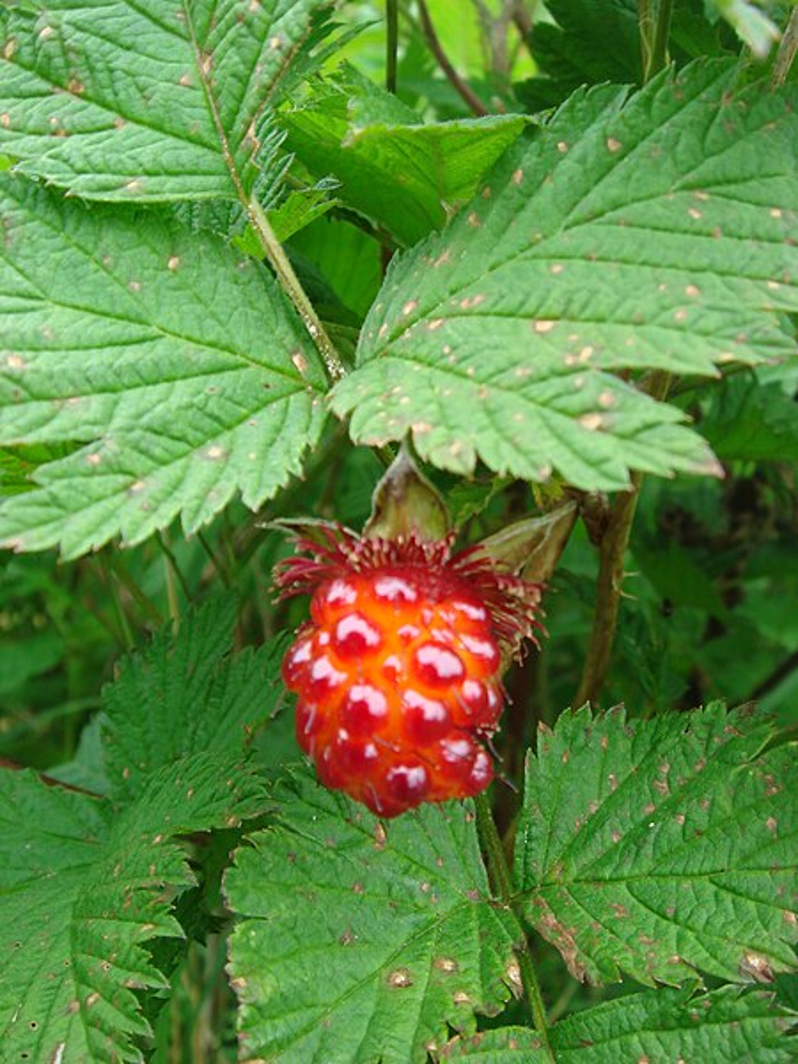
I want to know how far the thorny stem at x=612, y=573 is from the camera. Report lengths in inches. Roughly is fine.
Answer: 7 inches.
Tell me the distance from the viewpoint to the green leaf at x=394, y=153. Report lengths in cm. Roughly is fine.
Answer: 17 centimetres.
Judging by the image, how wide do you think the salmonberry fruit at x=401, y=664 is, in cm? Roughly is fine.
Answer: 2 centimetres.
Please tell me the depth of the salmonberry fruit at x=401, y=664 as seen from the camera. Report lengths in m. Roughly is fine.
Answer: 0.14 metres.
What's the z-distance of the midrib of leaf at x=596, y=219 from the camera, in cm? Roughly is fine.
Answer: 15 centimetres.
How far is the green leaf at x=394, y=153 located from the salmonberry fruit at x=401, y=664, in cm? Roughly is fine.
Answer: 5 centimetres.
